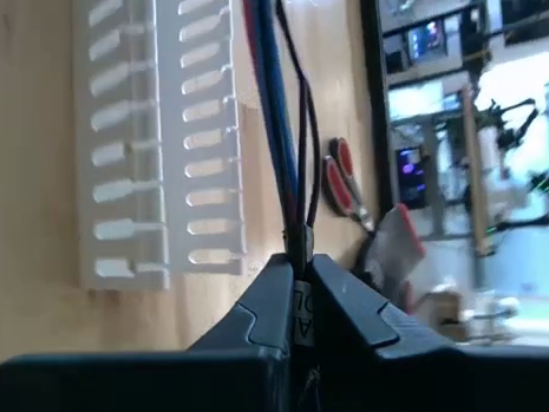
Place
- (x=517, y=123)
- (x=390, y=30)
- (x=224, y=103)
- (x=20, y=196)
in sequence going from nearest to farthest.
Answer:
1. (x=20, y=196)
2. (x=224, y=103)
3. (x=517, y=123)
4. (x=390, y=30)

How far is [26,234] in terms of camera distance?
136 mm

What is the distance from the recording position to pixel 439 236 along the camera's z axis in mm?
3231

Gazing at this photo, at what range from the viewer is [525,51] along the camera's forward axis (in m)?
2.893

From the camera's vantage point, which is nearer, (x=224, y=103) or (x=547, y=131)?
(x=224, y=103)

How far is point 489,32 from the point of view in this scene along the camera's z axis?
9.447 feet

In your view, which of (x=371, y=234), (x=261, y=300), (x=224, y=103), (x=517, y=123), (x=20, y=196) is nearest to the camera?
(x=261, y=300)

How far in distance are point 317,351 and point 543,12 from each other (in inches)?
136.84

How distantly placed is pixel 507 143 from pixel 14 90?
342.9 cm

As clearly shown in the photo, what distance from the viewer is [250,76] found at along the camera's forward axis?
0.270 m

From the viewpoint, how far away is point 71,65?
156 millimetres

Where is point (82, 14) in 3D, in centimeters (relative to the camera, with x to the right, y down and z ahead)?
(-8.3, -8.2, 16.2)

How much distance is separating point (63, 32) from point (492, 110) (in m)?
3.326

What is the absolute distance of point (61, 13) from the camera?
0.508 feet

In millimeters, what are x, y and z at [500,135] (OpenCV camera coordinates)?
(1709, -536, 2913)

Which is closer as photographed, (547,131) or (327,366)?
(327,366)

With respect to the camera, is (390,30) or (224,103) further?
(390,30)

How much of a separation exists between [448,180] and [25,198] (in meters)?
3.286

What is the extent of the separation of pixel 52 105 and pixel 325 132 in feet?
0.884

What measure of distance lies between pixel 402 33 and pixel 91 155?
381.3cm

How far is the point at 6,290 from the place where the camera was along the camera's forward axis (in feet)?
0.423

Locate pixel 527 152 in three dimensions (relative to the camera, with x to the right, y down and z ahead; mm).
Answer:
(1999, -420, 3039)

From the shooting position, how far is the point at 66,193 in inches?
5.93
